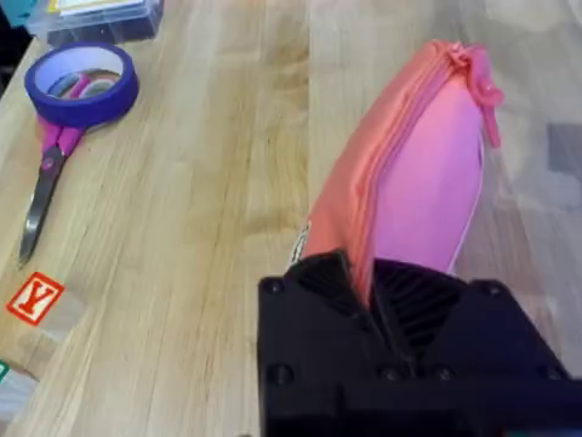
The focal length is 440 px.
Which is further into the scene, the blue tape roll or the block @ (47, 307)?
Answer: The blue tape roll, by depth.
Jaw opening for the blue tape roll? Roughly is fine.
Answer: Best guess: 9cm.
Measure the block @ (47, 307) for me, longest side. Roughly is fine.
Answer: I'd guess 4cm.
